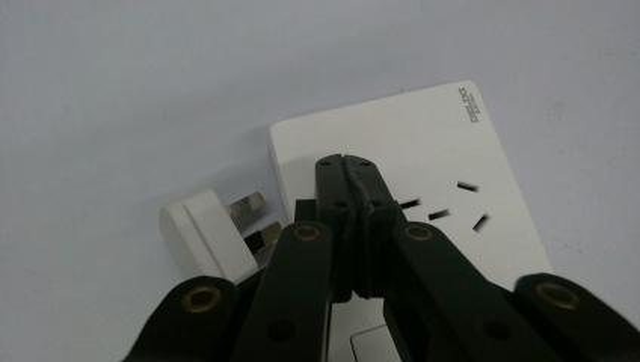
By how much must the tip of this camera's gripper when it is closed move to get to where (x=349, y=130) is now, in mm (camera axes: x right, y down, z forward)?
(1, -25, 8)

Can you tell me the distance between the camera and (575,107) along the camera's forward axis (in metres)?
0.159

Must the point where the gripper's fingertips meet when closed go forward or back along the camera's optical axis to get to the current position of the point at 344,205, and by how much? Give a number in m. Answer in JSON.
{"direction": "back", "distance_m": 0.033}

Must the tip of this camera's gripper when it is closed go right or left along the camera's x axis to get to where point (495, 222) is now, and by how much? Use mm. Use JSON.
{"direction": "right", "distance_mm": 53}

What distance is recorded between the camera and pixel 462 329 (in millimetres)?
49

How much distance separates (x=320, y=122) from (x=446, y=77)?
0.077 meters

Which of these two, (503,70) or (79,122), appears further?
(503,70)

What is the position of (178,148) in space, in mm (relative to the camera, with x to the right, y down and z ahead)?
(-59, -14, 139)

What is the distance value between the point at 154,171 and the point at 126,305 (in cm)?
5.3

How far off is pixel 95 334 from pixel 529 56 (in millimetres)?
229

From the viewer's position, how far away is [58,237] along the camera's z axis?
0.127 metres

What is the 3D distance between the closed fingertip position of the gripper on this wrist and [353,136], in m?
0.024

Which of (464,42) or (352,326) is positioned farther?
(464,42)

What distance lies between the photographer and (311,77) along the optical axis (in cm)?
15.2

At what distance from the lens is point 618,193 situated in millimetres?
150

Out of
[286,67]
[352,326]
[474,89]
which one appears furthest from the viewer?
[286,67]

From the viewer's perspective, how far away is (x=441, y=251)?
0.220 feet

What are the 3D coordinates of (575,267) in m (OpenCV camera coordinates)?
(0.111, 0.038, 0.140)

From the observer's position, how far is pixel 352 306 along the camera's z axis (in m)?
0.106

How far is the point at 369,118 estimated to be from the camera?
0.400 feet

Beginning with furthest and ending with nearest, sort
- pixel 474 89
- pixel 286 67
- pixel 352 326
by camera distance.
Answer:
pixel 286 67
pixel 474 89
pixel 352 326

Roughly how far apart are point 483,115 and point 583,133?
0.071 m

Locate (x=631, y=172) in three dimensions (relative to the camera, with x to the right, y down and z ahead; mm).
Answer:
(148, -4, 153)

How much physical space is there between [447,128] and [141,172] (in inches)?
4.89

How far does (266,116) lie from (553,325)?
0.402ft

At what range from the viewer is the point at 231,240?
10.1 cm

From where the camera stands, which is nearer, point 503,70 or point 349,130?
point 349,130
